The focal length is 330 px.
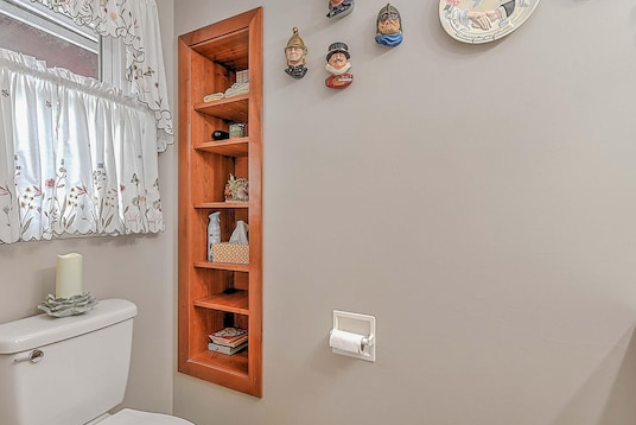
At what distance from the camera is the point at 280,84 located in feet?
4.62

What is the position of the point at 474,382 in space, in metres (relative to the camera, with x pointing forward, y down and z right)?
(1.10, 0.54, 0.49)

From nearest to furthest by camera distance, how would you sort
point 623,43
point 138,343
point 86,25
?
1. point 623,43
2. point 86,25
3. point 138,343

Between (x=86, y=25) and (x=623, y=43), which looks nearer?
(x=623, y=43)

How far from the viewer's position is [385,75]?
1221 millimetres

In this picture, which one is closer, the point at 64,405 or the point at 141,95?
the point at 64,405

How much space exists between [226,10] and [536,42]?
1256 mm

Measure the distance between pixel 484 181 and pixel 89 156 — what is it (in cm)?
142

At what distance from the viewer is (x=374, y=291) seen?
1239mm

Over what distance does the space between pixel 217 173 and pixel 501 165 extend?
1.35 m

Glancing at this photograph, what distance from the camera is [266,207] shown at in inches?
56.7

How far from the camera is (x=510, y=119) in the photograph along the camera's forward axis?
1.06m

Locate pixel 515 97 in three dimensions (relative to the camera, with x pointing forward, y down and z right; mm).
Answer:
(1056, -347, 593)

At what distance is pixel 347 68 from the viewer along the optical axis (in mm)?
1251

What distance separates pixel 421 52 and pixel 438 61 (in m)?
0.07

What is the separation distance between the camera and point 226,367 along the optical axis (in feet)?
5.09

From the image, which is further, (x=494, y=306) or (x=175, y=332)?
(x=175, y=332)

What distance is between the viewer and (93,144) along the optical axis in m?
1.26

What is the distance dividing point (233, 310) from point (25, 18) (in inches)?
55.2

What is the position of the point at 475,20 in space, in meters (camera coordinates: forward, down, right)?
(1.08, -0.60, 0.49)

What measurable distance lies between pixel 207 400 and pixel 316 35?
1.71 metres

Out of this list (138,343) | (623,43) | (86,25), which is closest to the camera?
(623,43)

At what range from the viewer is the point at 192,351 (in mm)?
1635
